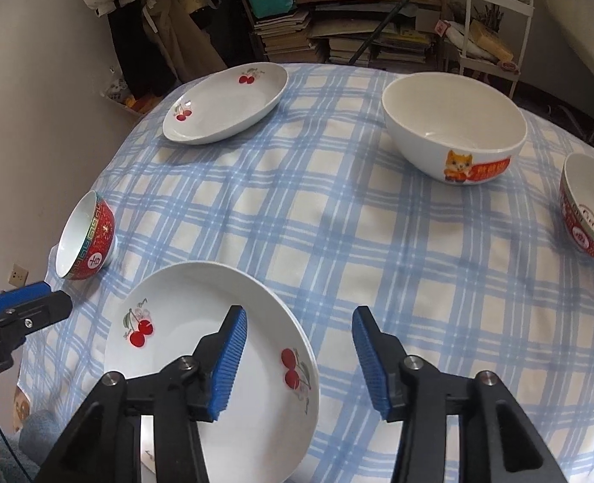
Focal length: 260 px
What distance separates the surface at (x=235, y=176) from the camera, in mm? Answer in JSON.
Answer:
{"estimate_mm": 260}
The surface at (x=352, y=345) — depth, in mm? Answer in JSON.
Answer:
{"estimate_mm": 172}
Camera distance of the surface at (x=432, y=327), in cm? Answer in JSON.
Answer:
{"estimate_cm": 16.1}
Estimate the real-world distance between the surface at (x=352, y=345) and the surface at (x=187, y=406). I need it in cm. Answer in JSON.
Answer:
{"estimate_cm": 13.6}
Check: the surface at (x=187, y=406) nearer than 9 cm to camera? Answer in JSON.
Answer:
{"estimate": true}
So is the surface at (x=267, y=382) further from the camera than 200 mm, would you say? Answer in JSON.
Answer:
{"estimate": false}
